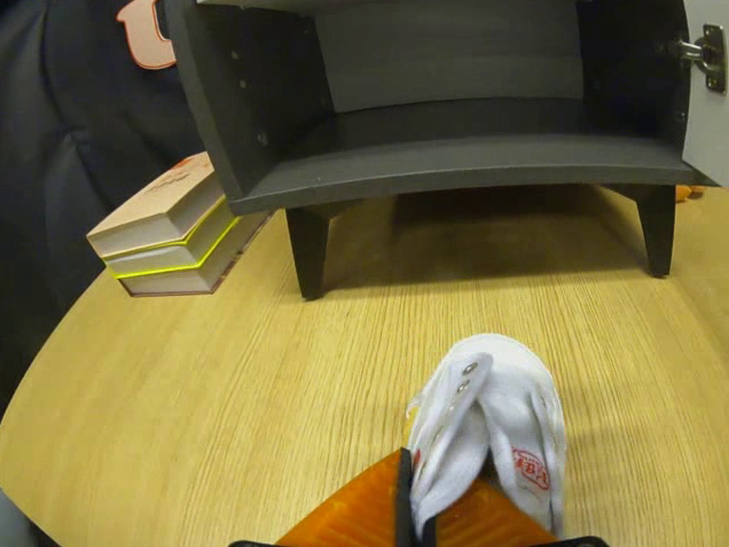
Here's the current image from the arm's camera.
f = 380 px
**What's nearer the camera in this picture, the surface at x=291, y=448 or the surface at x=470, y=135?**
The surface at x=291, y=448 is closer.

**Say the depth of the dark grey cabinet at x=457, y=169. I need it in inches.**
About 8.3in.

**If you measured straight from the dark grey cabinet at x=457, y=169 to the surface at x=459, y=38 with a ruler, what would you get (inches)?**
Looks like 12.4in.

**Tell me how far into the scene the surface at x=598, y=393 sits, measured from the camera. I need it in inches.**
I'd estimate 7.2in.

